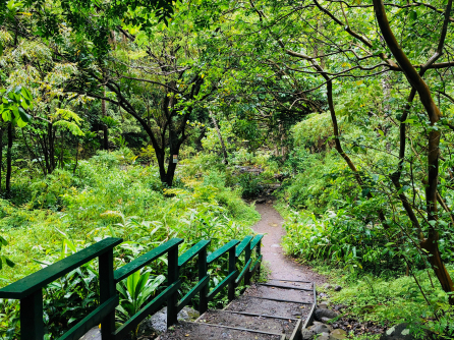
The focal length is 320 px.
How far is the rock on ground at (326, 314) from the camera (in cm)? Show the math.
Edge pixels: (313, 312), (337, 315)
True span: about 35.0 cm
Span in pixels = sqrt((337 - 313)^2 + (315 - 312)^2) = 24 px
Distance from the camera = focal length * true span / span in pixels = 320 * 35.0 / 24 = 466.7 cm
